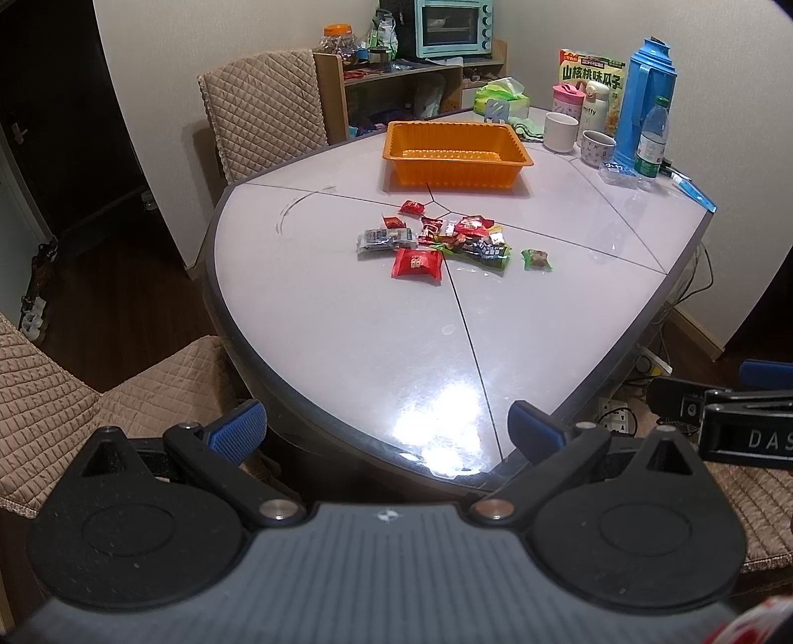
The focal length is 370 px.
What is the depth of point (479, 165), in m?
0.620
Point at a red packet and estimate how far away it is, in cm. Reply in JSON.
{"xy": [411, 262], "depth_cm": 50.0}
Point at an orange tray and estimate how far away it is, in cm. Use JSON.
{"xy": [436, 164], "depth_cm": 62.9}
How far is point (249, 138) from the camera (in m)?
1.197
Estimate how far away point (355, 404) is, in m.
0.388
